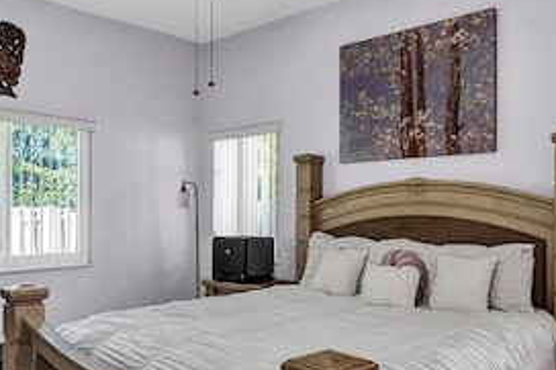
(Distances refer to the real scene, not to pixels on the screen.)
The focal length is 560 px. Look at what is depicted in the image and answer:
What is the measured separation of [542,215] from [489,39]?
43.5 inches

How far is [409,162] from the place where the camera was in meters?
3.79

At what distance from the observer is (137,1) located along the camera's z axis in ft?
14.0

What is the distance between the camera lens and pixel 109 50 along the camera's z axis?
4.64 meters

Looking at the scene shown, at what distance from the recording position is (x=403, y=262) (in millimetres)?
3304

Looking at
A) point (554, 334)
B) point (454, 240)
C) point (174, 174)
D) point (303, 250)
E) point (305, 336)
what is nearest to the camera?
point (305, 336)

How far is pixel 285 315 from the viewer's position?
278cm

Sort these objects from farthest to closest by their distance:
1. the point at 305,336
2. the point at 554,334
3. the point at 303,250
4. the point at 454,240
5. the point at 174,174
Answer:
the point at 174,174, the point at 303,250, the point at 454,240, the point at 554,334, the point at 305,336

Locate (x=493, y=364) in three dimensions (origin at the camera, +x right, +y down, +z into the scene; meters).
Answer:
(0.84, 0.70, 2.15)

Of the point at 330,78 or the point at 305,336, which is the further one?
the point at 330,78

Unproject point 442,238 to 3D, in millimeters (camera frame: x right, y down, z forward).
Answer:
(1039, 339, 3501)

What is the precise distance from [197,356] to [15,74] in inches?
118

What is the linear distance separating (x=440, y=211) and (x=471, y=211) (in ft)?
0.65

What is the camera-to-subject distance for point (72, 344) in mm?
2312

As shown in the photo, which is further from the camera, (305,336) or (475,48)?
(475,48)

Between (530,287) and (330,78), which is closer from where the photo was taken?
(530,287)

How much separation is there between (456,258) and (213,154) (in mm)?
2708

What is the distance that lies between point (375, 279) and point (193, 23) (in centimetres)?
278

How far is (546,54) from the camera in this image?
318 cm

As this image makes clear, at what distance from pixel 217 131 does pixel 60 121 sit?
1.37 metres

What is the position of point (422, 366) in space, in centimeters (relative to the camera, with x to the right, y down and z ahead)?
(50, 63, 189)

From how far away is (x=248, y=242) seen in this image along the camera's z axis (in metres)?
4.29

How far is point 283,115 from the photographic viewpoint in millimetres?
4615
